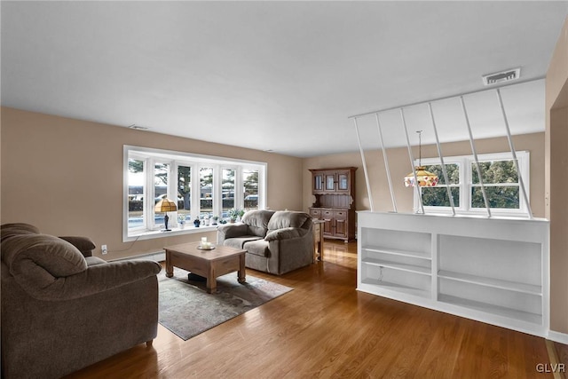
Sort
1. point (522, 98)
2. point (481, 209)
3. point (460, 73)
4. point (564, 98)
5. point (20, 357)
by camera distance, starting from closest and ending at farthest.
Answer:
point (20, 357) < point (564, 98) < point (460, 73) < point (522, 98) < point (481, 209)

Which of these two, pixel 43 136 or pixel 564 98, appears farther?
pixel 43 136

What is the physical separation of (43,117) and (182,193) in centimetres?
254

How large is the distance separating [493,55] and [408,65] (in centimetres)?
63

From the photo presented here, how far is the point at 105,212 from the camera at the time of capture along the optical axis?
4312 mm

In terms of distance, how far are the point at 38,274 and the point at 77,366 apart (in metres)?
0.75

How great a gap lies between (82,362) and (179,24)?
2443 mm

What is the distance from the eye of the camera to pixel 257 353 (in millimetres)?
2201

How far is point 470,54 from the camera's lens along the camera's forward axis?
86.0 inches

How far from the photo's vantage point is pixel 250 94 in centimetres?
305

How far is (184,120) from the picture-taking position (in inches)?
161

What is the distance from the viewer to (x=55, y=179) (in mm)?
3816

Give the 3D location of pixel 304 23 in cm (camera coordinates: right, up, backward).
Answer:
(13, 107, -175)

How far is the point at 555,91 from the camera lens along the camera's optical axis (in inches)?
84.7

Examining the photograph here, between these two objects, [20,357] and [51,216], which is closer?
[20,357]

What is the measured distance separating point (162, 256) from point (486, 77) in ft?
17.5

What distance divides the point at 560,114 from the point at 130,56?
3675 millimetres

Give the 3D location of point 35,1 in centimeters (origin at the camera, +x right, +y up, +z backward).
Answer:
(-142, 108, -155)

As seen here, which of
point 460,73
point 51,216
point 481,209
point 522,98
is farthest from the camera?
point 481,209

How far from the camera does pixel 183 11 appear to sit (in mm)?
1635

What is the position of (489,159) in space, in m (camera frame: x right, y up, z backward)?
(4.16, 0.61, -5.50)

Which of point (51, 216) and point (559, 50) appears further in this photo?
point (51, 216)

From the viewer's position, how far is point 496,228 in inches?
108
